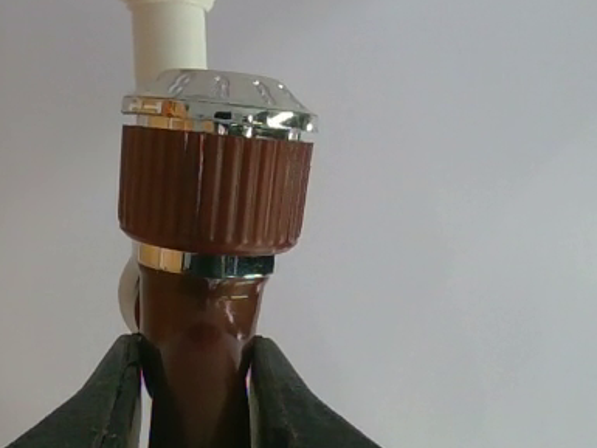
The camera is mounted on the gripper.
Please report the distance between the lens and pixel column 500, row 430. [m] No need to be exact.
0.63m.
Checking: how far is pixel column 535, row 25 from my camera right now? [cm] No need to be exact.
51cm.
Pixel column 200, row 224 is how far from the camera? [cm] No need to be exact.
13cm.
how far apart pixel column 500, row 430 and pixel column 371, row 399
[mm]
138mm.
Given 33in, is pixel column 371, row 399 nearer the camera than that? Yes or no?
Yes.
